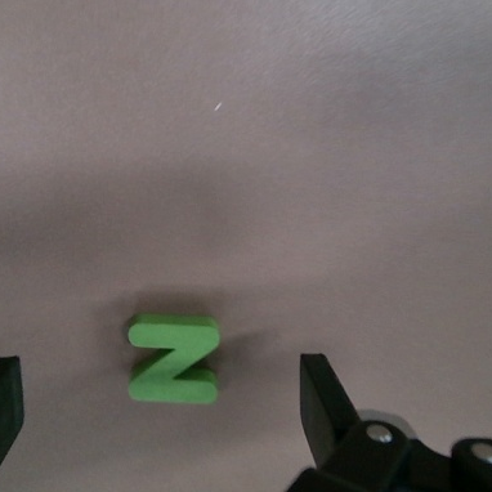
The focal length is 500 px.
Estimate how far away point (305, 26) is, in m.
0.166
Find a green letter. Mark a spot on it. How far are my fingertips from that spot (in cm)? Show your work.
Where the fingertips would meet: pixel (160, 366), depth ≈ 16.4 cm
Green letter: pixel (171, 358), depth ≈ 17.7 cm
Ahead = object depth - fingertip depth = 17.7 - 16.4 = 1.3 cm
Right of the fingertips ≈ 0.3 cm
Down from the fingertips ≈ 0.2 cm
Distance = √(ahead² + right² + down²) = √(1.3² + 0.3² + 0.2²) = 1.3 cm
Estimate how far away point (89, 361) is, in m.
0.186
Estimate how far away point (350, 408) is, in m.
0.116
